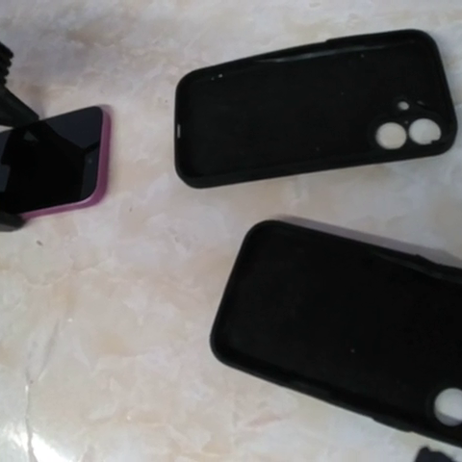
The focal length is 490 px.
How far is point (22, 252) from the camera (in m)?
0.31
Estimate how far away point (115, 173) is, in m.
0.30
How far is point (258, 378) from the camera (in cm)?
23.4
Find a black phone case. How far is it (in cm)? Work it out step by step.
Pixel: (352, 86)
Endpoints: (175, 126), (447, 88)
Size in the image = sqrt((447 - 175)**2 + (126 - 88)**2) = 275 px
Real size ~ 15.3 cm
Distance from the camera = focal length * real size / size in the image = 490 * 15.3 / 275 = 27.3 cm
